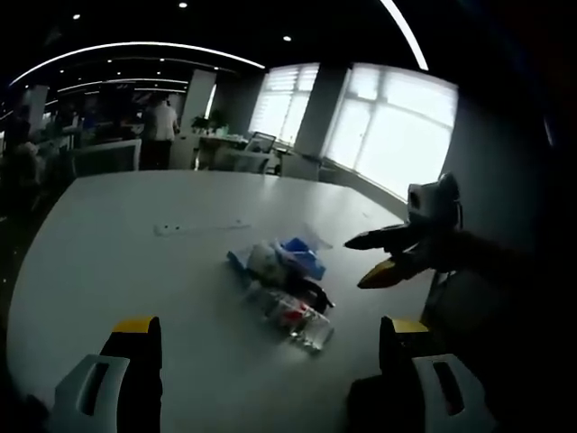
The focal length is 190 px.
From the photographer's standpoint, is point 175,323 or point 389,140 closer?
point 175,323

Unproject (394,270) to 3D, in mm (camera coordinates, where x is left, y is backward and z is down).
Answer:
(-139, -200, 51)

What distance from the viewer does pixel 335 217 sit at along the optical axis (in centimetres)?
76.5

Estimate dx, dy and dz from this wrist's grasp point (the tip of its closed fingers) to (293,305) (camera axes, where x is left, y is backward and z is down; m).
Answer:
(-0.026, -0.197, 0.086)

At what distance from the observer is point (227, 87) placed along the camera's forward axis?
4291 millimetres

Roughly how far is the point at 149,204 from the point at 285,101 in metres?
3.806

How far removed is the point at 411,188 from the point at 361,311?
28.1 cm

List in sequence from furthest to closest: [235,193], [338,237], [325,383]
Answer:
[235,193] → [338,237] → [325,383]

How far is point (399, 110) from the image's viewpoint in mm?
1702

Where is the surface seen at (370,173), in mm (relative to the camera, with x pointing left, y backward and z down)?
(-1200, -2258, -722)

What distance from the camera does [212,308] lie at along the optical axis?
0.305 meters

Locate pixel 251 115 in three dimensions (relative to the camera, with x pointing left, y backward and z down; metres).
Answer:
(0.681, -4.032, -2.715)

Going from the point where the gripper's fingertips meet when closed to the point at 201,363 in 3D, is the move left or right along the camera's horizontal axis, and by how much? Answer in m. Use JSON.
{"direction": "left", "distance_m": 0.114}

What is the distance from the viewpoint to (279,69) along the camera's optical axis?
129.58 inches

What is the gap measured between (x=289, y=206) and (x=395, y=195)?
1828 millimetres

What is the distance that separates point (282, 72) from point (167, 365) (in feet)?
15.618

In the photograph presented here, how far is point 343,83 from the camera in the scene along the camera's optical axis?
2.184 metres

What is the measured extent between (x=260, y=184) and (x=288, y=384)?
0.802 meters

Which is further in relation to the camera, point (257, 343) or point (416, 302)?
point (416, 302)

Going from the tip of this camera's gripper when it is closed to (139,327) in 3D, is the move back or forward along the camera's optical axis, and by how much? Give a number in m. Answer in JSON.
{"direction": "back", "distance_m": 0.053}

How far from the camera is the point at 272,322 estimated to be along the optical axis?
31.4cm

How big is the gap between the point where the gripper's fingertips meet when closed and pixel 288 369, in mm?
207

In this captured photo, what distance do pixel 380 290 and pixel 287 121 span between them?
372.0 cm

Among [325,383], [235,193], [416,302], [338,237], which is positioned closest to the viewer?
[325,383]

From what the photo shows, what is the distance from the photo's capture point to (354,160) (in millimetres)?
2420

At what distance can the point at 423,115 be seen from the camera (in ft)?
4.831

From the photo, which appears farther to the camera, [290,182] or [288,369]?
[290,182]
